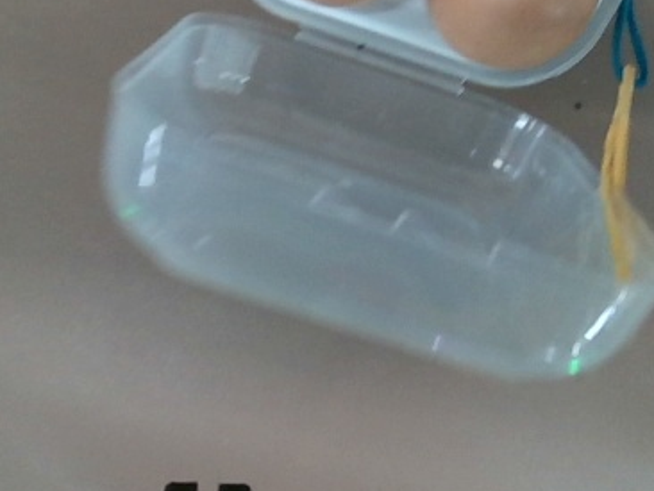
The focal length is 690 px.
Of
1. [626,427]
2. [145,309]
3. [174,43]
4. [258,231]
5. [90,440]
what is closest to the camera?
[258,231]

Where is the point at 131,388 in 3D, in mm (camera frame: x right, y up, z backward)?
(-96, -70, -328)

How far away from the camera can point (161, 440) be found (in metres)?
0.35

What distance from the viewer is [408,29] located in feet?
0.62

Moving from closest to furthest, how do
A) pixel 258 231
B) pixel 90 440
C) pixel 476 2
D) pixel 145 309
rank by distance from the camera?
pixel 476 2
pixel 258 231
pixel 145 309
pixel 90 440

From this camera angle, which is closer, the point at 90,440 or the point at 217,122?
the point at 217,122

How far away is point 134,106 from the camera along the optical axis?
241 millimetres

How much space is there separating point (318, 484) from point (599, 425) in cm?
13.9

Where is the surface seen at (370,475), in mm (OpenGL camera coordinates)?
(22, -117, -354)

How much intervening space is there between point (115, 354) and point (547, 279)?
21.5cm

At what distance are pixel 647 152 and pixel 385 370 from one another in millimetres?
136

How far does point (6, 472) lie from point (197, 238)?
0.26 meters

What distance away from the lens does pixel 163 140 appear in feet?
0.68

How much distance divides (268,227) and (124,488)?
24.0 cm

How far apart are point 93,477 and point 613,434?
0.27 meters

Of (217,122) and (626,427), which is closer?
(217,122)

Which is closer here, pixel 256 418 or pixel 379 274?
pixel 379 274

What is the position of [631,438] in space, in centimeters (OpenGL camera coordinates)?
(13.7, -8.8, -32.6)

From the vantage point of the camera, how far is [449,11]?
0.18m

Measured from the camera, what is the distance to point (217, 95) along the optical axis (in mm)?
237

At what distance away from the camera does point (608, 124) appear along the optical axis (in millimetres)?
239

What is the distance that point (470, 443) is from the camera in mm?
335

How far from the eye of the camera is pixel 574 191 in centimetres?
21.4
